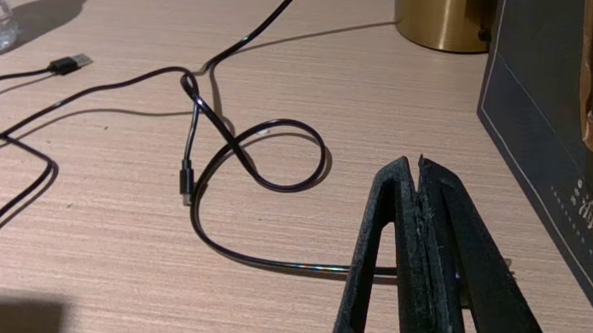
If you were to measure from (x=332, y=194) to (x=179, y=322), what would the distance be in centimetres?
12.4

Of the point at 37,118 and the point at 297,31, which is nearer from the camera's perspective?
the point at 37,118

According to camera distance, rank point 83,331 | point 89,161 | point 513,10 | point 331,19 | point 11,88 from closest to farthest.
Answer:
1. point 83,331
2. point 513,10
3. point 89,161
4. point 11,88
5. point 331,19

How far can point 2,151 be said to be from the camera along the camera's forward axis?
0.413 meters

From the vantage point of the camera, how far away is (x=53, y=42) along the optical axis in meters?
0.538

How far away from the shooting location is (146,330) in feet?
0.937

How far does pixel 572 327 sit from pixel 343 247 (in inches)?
5.23

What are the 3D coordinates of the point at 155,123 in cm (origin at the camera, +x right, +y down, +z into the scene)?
(-10.3, -3.1, 42.9)

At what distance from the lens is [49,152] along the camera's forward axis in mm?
408

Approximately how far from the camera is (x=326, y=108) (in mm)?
435

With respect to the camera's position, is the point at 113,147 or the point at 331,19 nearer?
the point at 113,147

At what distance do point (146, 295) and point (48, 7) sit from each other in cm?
40.5

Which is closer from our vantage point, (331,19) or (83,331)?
(83,331)

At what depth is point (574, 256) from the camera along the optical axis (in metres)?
0.292

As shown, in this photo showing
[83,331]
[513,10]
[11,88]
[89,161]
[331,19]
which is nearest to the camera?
[83,331]

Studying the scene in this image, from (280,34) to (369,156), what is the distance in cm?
19.9

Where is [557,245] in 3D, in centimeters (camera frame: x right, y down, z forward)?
(15.5, 4.7, 31.1)

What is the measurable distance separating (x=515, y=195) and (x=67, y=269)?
0.273 meters

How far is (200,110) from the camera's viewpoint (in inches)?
17.05

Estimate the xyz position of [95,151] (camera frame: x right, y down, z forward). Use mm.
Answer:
(-138, -10, 405)

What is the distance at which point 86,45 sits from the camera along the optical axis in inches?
20.87

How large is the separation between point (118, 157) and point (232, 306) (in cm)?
15.9

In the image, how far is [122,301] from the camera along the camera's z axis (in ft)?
0.990
